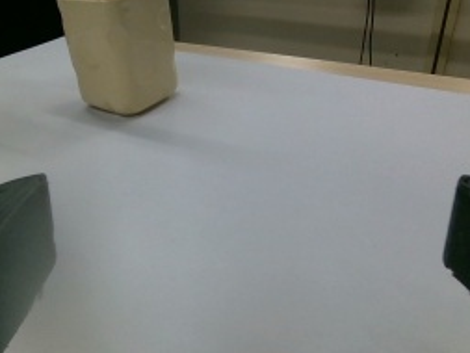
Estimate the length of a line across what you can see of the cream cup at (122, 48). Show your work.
Real size ≈ 9.5 cm
Edges: (71, 55), (173, 42)
Size in the image = √((173 - 71)² + (55 - 42)²) = 103 px
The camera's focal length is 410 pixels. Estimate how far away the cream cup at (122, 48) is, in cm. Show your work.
Depth = focal length × real size / size in the image = 410 × 9.5 / 103 = 37.8 cm
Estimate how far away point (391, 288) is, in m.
0.194
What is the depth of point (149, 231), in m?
0.245
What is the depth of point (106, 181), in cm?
29.5
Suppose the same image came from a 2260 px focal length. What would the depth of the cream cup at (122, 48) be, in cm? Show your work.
Depth = focal length × real size / size in the image = 2260 × 9.5 / 103 = 208.4 cm
